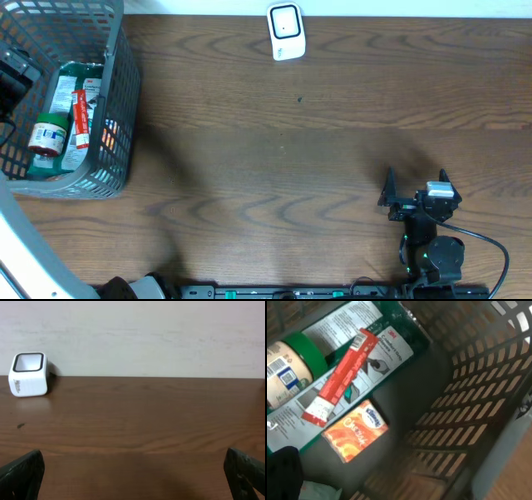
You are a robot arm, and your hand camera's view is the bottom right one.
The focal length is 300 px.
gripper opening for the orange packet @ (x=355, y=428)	51 millimetres.
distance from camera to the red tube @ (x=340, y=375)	434 millimetres.
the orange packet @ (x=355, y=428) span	75 millimetres.
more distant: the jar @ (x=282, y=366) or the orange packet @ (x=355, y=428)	The orange packet.
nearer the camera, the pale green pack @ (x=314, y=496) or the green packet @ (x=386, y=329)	The pale green pack.
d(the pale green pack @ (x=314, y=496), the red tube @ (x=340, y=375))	159 millimetres.
